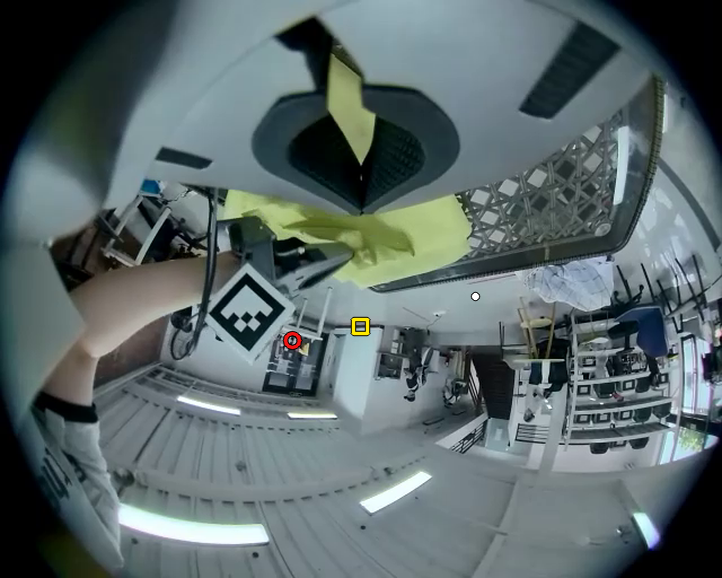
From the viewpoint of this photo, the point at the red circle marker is 2.75 m away.
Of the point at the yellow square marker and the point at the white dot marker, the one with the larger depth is the point at the yellow square marker.
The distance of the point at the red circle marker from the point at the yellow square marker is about 2.28 m.
